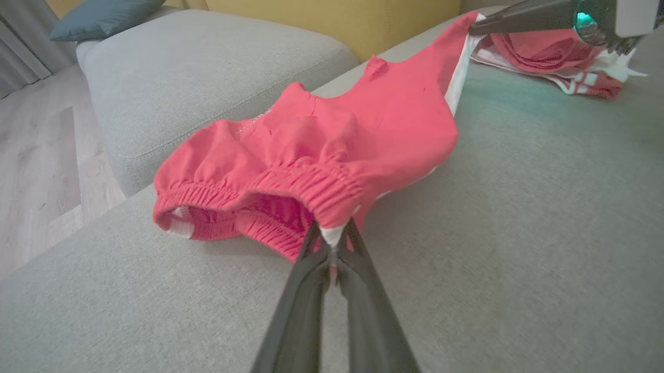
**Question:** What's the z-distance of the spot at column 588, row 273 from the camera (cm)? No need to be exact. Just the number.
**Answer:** 15

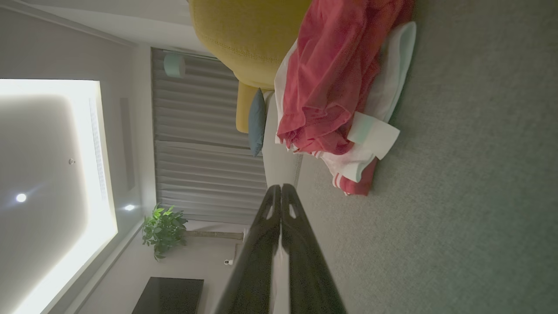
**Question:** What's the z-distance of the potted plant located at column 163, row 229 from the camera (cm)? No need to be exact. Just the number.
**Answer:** 342

